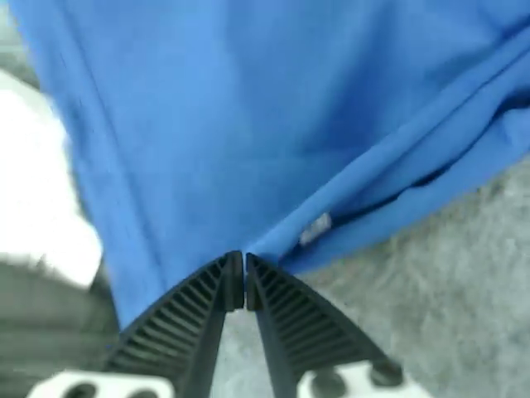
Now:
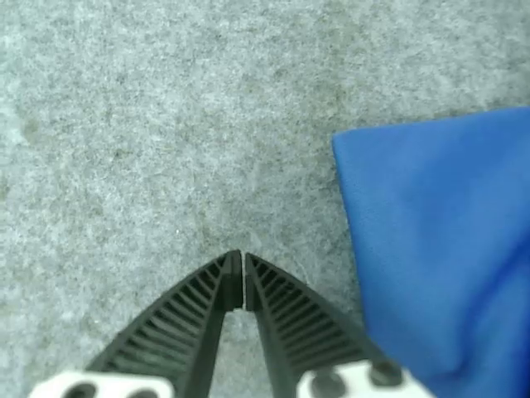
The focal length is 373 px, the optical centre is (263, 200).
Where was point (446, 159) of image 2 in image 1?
out of view
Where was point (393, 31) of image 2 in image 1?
out of view
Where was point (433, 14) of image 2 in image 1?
out of view
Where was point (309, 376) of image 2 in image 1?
on the gripper
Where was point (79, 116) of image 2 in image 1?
out of view
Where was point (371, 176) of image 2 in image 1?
out of view
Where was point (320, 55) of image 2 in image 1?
out of view
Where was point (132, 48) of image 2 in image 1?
out of view
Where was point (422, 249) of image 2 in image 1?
out of view
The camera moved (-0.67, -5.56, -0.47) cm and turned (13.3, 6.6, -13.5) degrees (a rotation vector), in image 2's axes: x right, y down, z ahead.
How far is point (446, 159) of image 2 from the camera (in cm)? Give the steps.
In image 1: out of view, so can't triangulate
Depth ~ 14.4 cm
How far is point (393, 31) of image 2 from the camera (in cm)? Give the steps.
In image 1: out of view, so can't triangulate
Depth ~ 17.8 cm
